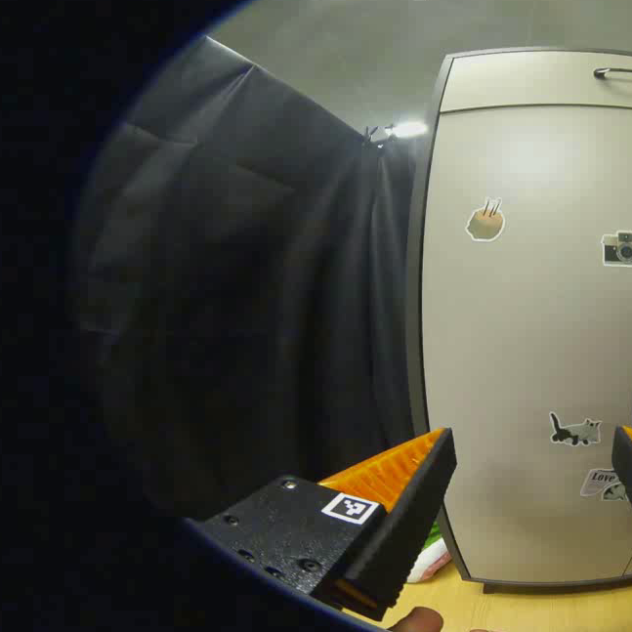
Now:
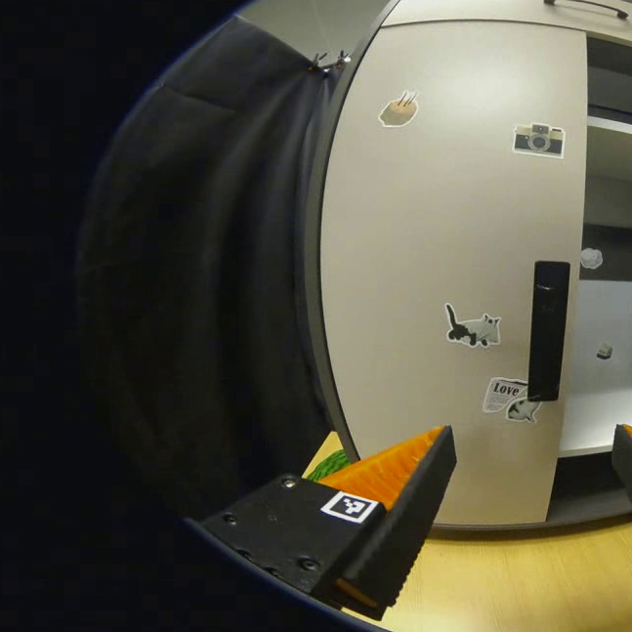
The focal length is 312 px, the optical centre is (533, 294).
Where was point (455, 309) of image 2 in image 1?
[559, 416]
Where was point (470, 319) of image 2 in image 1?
[572, 424]
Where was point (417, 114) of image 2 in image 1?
[504, 226]
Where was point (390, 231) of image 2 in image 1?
[493, 345]
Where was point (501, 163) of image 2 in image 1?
[595, 277]
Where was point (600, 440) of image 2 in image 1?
out of view
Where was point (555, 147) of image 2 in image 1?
out of view
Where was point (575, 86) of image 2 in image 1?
out of view
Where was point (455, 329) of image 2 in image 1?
[559, 433]
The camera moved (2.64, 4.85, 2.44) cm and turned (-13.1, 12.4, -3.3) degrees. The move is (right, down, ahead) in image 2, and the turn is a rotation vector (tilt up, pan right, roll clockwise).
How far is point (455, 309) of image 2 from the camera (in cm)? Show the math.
Same point in image 1: (559, 416)
Lens distortion: too large to triangulate
Depth ≈ 27.8 cm
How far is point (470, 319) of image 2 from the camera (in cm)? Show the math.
Same point in image 1: (572, 424)
Lens distortion: too large to triangulate
Depth ≈ 28.3 cm
